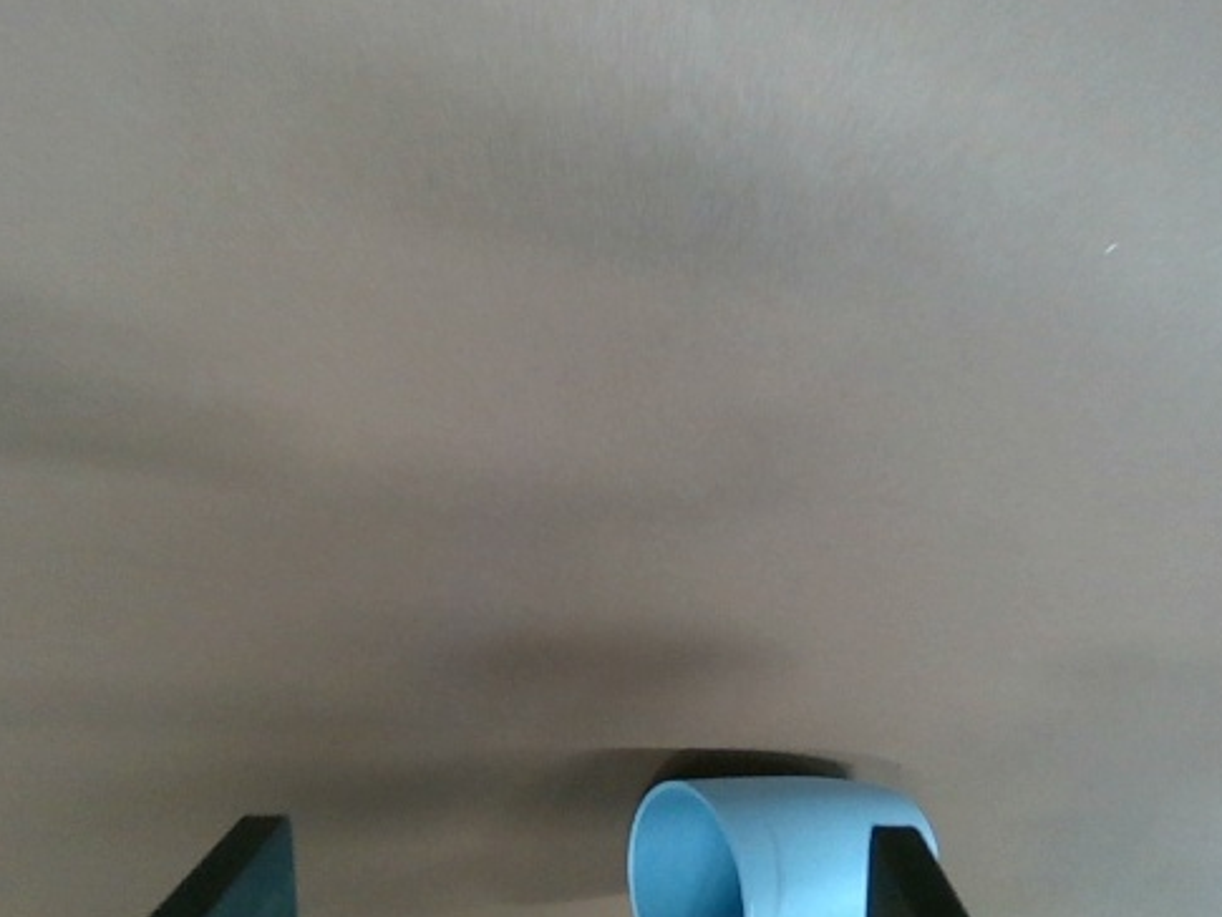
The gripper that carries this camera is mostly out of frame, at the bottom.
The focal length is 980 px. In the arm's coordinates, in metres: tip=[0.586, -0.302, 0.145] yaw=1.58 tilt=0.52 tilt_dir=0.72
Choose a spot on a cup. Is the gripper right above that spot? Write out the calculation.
Cup: pixel (747, 890)
Spot straight below the gripper: (427, 507)
Error right in the picture: about 0.076 m
Error up in the picture: about -0.122 m
Picture right, in the arm's axes = (cos(yaw), sin(yaw)) = (cos(1.58), sin(1.58)) = (-0.009, 1.000)
Picture up, in the arm's axes = (-sin(yaw), cos(yaw)) = (-1.000, -0.009)
Move = error right * picture right + error up * picture up = 0.076 * (-0.009, 1.000) + (-0.122) * (-1.000, -0.009) = (0.121, 0.077) m
Goal = tip + move = (0.586, -0.302) + (0.121, 0.077) = (0.707, -0.225) m
Distance to move = sqrt(0.121^2 + 0.077^2) = 0.143 m
Lined up (within 0.02 m)? 0.143 >= 0.02, so no
